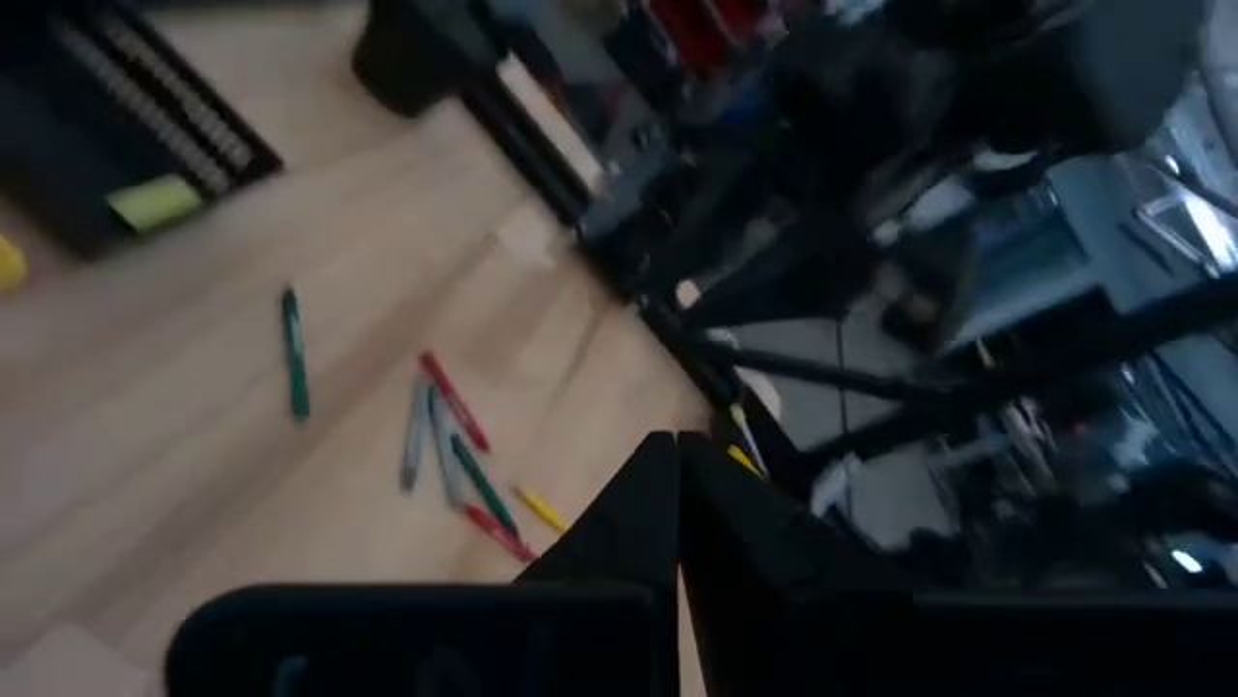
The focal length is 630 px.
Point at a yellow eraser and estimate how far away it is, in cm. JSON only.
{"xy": [157, 202], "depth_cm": 34.0}
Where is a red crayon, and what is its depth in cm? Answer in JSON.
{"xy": [432, 364], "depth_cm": 45.1}
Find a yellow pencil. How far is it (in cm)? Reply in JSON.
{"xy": [534, 502], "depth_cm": 46.7}
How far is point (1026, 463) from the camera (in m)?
4.796
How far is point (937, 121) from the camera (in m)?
0.264
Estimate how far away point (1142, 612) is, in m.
0.035
